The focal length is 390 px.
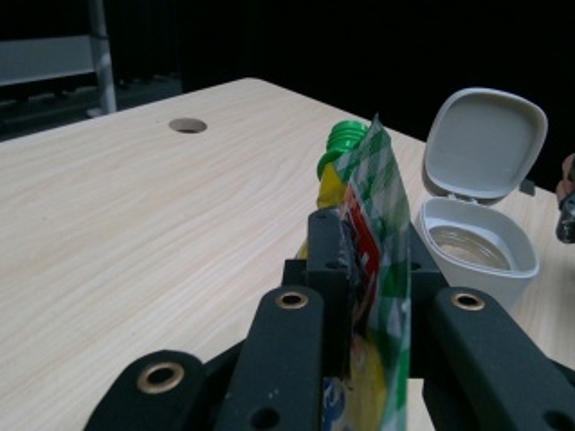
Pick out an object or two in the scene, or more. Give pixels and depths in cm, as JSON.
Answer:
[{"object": "pouch", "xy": [381, 195], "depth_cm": 8.5}]

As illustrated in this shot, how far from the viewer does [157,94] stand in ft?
7.319

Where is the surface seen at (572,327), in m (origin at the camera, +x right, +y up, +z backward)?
(0.259, -0.102, -0.333)

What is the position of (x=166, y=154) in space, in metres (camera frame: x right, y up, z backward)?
(-0.140, 0.072, -0.470)

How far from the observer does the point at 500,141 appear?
26.2 centimetres

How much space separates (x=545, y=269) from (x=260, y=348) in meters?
0.434

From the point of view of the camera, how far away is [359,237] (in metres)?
0.091

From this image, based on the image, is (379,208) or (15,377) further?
(15,377)

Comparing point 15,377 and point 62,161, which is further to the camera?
point 62,161

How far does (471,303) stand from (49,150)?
478 millimetres

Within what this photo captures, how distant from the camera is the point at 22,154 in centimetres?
42.8

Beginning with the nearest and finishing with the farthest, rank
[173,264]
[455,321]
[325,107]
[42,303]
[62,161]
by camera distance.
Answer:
[455,321], [42,303], [173,264], [62,161], [325,107]

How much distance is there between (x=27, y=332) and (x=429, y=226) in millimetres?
277

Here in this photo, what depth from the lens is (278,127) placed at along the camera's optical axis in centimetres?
57.2

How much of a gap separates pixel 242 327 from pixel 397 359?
23.4cm

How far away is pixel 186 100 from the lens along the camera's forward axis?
601mm

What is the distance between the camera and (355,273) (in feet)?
0.287

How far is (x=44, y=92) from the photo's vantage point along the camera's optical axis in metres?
1.993
